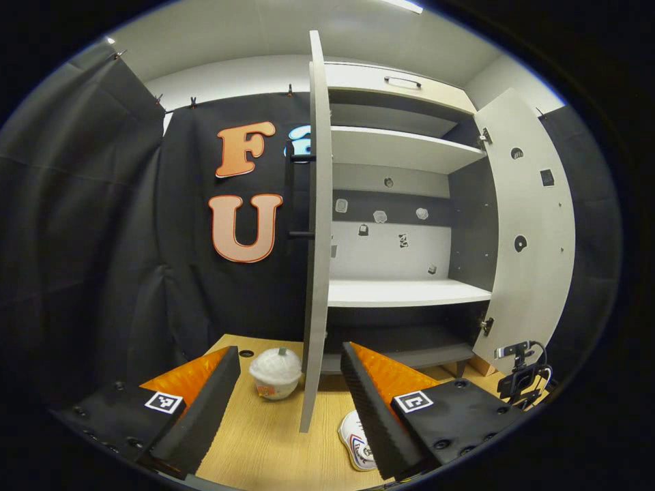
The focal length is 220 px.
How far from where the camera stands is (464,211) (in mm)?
640

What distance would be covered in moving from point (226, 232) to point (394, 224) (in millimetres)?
631

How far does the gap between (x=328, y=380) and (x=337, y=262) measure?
1.400 feet

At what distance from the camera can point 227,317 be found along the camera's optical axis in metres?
0.808

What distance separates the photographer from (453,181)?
69.1 cm

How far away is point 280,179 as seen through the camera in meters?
0.805

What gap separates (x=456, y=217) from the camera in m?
0.691

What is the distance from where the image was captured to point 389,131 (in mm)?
491

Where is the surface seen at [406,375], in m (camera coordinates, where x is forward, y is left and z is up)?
(0.097, -0.048, -0.081)

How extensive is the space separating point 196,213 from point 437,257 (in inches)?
38.09

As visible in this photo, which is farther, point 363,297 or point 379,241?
point 379,241

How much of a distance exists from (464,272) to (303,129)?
2.870 feet

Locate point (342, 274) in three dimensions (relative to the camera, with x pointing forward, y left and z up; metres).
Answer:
(0.704, -0.049, -0.107)

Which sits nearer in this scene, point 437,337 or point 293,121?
point 437,337

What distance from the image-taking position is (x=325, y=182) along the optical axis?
0.684ft

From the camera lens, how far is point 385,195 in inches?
27.84

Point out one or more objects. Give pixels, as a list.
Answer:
- shoe [355, 443]
